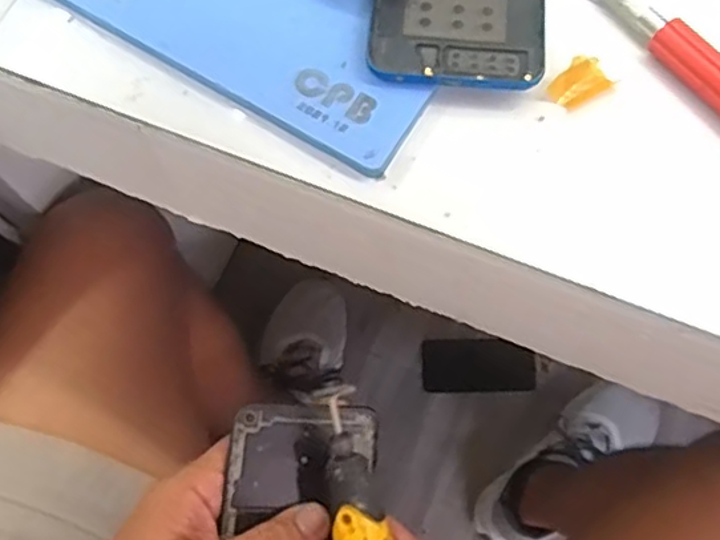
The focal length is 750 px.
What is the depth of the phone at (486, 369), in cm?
102.2
